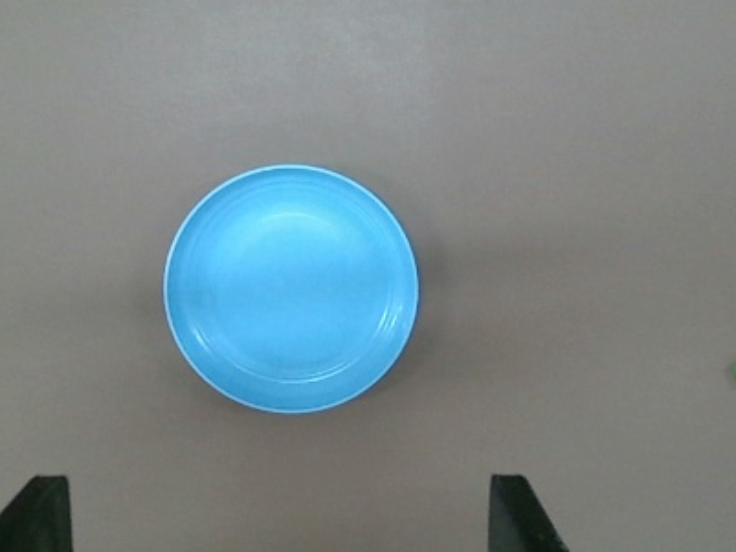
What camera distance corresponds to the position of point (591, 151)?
570mm

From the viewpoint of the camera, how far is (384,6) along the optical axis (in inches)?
21.17

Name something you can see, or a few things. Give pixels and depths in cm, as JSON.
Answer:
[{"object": "blue plate", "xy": [290, 288], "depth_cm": 57.4}]

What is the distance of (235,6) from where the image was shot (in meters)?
0.532

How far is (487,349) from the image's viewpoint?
600 millimetres

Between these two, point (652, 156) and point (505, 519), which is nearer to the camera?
point (505, 519)

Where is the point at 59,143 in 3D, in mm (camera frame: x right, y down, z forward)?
(-246, -105, 546)

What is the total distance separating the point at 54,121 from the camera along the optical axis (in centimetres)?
54.2

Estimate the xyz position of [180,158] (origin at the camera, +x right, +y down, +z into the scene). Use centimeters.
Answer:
(-14.9, -9.4, 55.4)

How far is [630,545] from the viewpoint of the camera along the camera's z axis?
2.108ft

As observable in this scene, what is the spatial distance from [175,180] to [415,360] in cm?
24.5

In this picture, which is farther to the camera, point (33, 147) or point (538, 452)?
point (538, 452)

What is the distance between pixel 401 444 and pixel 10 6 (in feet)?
1.555

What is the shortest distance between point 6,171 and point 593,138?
1.541 feet

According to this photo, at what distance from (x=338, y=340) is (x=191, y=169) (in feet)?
0.595

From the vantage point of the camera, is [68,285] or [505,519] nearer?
[505,519]

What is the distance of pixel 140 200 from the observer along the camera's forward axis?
0.559 m

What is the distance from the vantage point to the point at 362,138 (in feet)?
1.831
